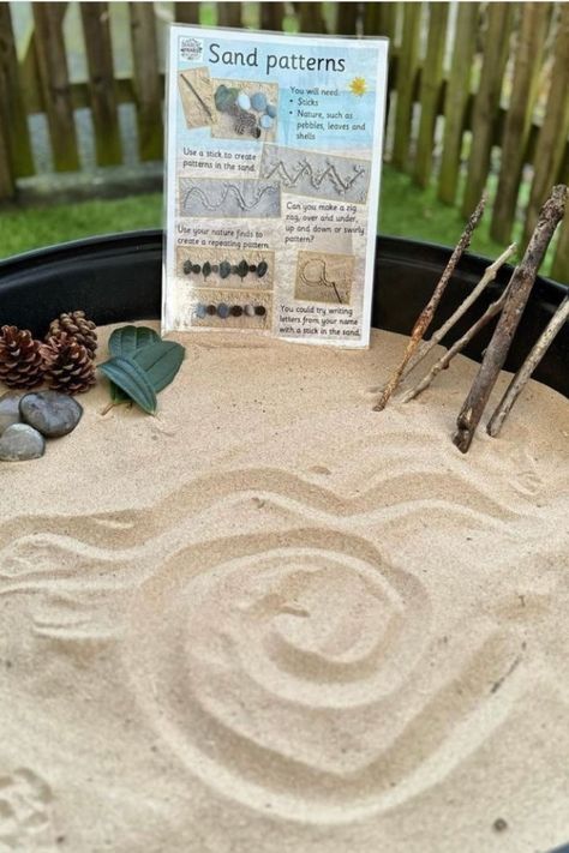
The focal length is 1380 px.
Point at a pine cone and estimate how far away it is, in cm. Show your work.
Location: (67, 365)
Endpoints: (53, 335), (82, 392)
Size in the image = sqrt((82 - 53)**2 + (392 - 335)**2) = 64 px
Physical size ~ 6.1 cm
Depth = focal length * physical size / size in the image = 1380 * 6.1 / 64 = 131.5 cm
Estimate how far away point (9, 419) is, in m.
1.261
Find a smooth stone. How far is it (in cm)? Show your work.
Location: (51, 413)
Endpoints: (19, 404), (79, 419)
Size in the image = sqrt((79 - 19)**2 + (419 - 404)**2) = 62 px
Physical size ~ 5.7 cm
Depth = focal length * physical size / size in the image = 1380 * 5.7 / 62 = 126.9 cm
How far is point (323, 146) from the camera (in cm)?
132.3
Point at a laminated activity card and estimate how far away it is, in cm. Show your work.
Location: (273, 184)
Endpoints: (270, 32), (273, 332)
Size in the image = sqrt((273 - 270)**2 + (332 - 32)**2) = 300 px
Physical size ~ 29.0 cm
Depth = focal length * physical size / size in the image = 1380 * 29.0 / 300 = 133.4 cm
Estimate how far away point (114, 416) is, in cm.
129.3
